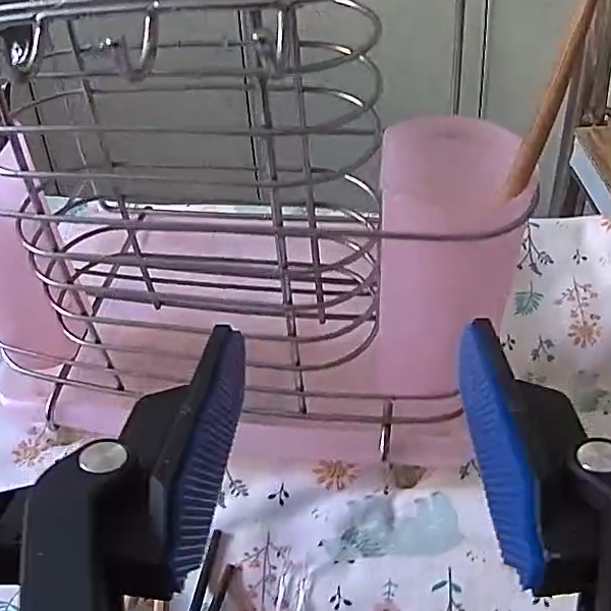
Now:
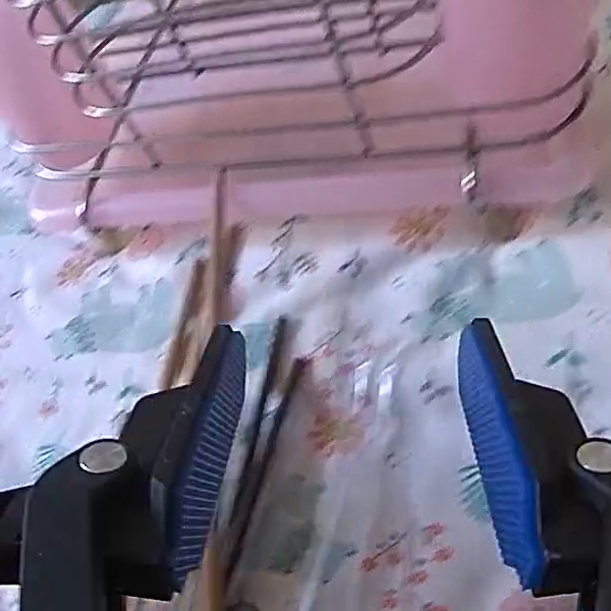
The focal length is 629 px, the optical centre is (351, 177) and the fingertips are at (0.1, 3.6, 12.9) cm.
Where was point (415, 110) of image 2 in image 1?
[348, 393]
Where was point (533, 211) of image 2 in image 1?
[430, 469]
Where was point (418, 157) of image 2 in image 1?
[343, 421]
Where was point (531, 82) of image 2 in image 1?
[441, 381]
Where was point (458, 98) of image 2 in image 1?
[382, 385]
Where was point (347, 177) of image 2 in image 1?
[283, 427]
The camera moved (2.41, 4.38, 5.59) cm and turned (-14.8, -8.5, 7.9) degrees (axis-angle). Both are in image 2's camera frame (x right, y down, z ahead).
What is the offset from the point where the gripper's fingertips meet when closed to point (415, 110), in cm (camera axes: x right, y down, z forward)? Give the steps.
Same point in image 1: (348, 393)
Lens distortion: too large to triangulate
Depth ≈ 23.3 cm
Right of the camera = (x - centre x) · depth / focal length = (415 - 351) · 23.3 / 629 = 2.4 cm
Down from the camera = (y - centre y) · depth / focal length = (110 - 177) · 23.3 / 629 = -2.5 cm
From the fingertips = (right, down, depth) - fingertips = (2.4, -2.5, 23.3) - (0.1, 3.6, 12.9) = (2.3, -6.1, 10.4) cm
Between the fingers? no
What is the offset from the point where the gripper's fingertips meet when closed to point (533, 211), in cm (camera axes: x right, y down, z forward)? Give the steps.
Same point in image 1: (430, 469)
Lens distortion: too large to triangulate
Depth ≈ 25.5 cm
Right of the camera ≈ 7.6 cm
Down from the camera ≈ 1.4 cm
From the fingertips = (right, down, depth) - fingertips = (7.6, 1.4, 25.5) - (0.1, 3.6, 12.9) = (7.5, -2.2, 12.6) cm
Between the fingers? no
